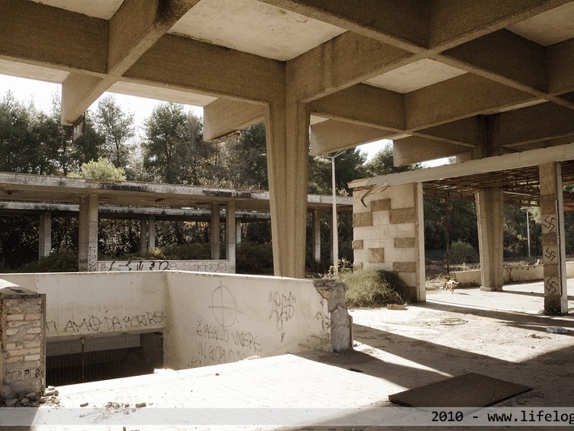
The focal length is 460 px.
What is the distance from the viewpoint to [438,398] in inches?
214

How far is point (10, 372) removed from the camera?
6.10 meters

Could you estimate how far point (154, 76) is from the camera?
392 inches

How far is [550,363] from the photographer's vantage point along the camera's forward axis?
7171 mm

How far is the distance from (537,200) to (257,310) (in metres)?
17.2

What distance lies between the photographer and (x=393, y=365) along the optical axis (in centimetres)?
720

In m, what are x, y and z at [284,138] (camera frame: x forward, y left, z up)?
(12.30, 0.07, 2.05)

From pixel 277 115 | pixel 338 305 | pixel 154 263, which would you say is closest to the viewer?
pixel 338 305

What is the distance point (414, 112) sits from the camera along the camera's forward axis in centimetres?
1403

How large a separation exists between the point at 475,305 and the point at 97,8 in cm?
1281

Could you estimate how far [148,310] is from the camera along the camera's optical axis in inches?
598

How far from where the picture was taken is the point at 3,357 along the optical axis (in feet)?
20.0

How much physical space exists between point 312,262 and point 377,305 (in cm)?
2017

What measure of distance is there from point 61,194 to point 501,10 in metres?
22.9

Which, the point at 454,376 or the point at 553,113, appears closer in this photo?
the point at 454,376

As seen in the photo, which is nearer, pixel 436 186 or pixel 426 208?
pixel 436 186

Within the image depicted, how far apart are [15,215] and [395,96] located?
31.1 meters

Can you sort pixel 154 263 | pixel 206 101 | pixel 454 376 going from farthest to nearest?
pixel 154 263, pixel 206 101, pixel 454 376

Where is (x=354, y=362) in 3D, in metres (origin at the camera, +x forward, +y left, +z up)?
(7.38, -1.08, -2.37)

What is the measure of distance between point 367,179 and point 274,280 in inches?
332

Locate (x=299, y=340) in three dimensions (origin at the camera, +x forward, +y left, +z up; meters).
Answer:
(8.58, -0.24, -2.34)

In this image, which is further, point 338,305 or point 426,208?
point 426,208

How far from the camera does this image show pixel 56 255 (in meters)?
26.6
